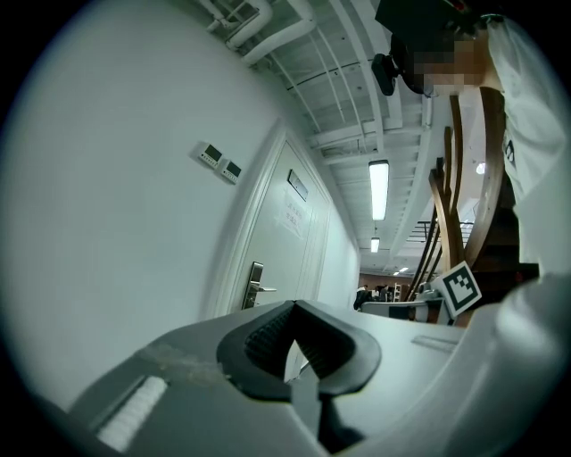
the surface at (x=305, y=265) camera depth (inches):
46
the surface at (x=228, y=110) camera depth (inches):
20
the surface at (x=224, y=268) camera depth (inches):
21
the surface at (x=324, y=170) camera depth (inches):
59
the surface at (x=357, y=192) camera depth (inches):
73
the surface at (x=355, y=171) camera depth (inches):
61
